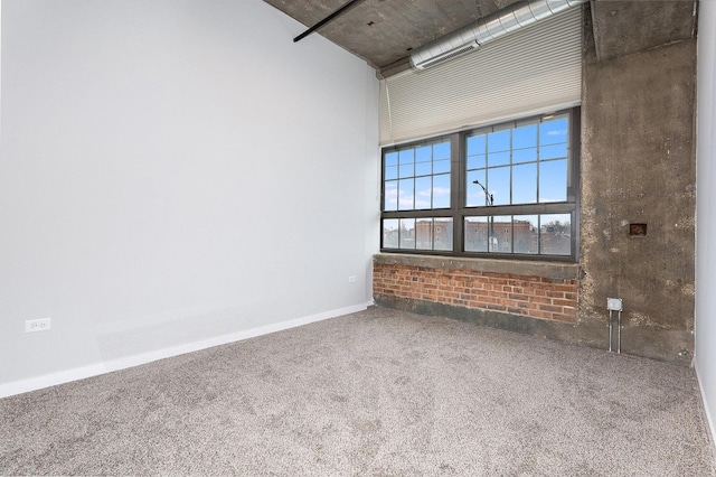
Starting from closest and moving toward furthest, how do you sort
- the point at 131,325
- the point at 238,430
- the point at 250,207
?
the point at 238,430 < the point at 131,325 < the point at 250,207

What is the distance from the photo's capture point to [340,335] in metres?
3.75

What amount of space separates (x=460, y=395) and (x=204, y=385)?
183cm

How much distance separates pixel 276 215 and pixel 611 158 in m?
3.43

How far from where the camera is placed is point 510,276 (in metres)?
3.91

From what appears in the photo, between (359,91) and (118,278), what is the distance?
381 centimetres

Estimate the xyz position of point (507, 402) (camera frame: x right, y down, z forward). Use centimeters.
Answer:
(97, 107, 224)

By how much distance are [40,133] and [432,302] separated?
13.7ft

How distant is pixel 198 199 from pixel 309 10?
250 centimetres

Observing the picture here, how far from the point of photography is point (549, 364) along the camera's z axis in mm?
2891

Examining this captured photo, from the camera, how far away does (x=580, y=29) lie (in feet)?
11.5

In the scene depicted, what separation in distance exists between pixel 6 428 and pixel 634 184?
4.93 meters

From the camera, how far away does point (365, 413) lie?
2.12m

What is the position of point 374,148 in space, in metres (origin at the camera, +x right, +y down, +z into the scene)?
(0.25, -1.36, 5.21)

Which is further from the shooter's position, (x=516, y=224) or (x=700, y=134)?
(x=516, y=224)

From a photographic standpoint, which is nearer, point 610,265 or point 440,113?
point 610,265

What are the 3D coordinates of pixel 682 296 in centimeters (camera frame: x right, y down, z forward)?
(277, 49, 294)

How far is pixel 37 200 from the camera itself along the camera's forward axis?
2500 millimetres

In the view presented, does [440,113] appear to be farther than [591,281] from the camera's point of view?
Yes

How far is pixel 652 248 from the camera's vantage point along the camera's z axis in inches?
120

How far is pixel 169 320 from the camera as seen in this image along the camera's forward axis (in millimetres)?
3156

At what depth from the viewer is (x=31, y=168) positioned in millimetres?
2479

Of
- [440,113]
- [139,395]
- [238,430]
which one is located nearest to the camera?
[238,430]
